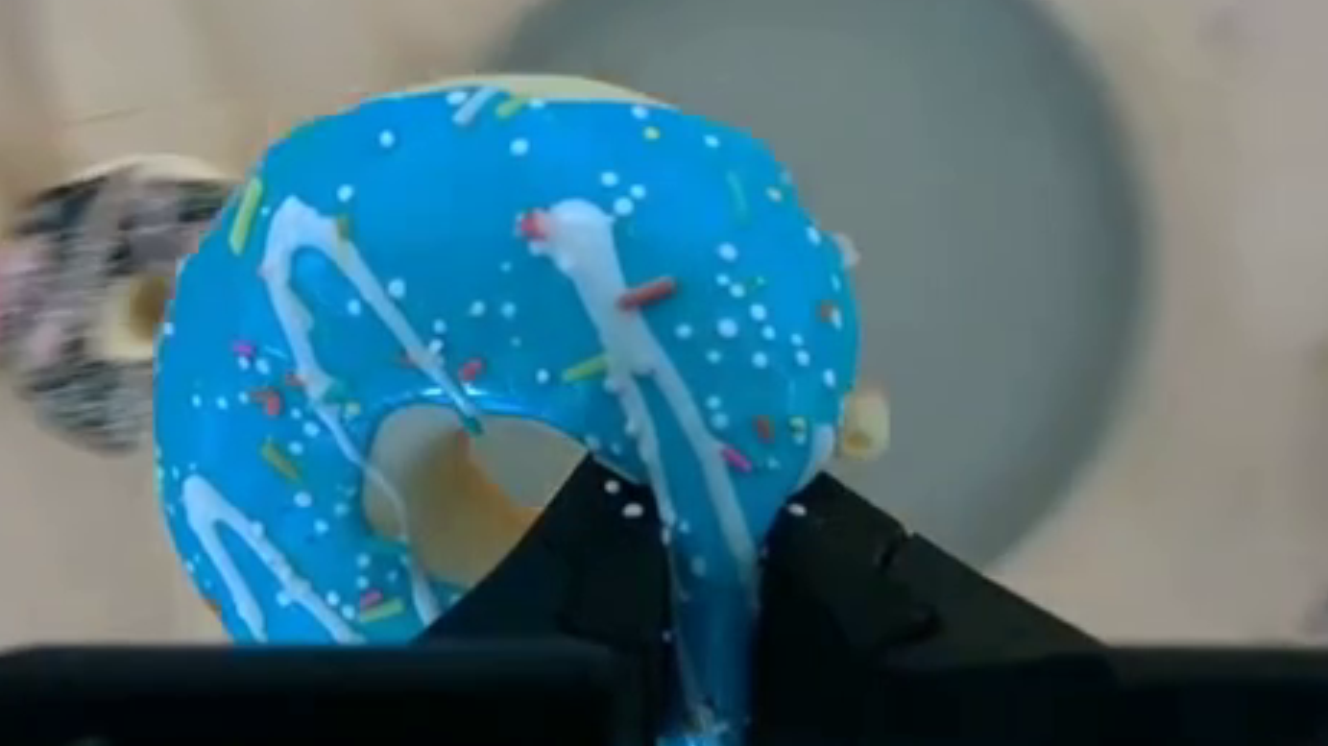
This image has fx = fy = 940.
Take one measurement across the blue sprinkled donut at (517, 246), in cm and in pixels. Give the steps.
Real size ≈ 6.5 cm
Edge pixels: (162, 329), (804, 483)
Size in the image = sqrt((804 - 162)^2 + (483 - 329)^2) = 660 px
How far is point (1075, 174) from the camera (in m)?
0.27
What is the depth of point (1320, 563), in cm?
28.8
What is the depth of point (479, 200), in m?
0.08
